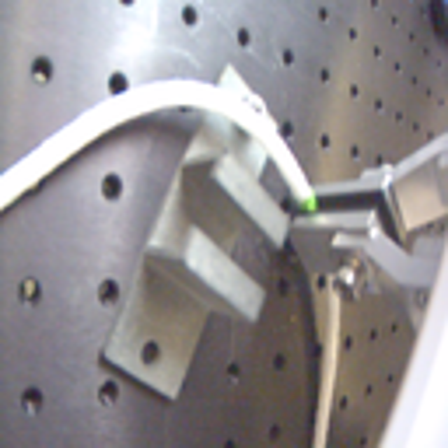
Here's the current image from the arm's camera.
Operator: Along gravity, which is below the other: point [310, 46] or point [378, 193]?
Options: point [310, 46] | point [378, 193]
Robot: point [310, 46]
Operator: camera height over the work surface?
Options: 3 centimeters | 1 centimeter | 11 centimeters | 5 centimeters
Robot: 11 centimeters
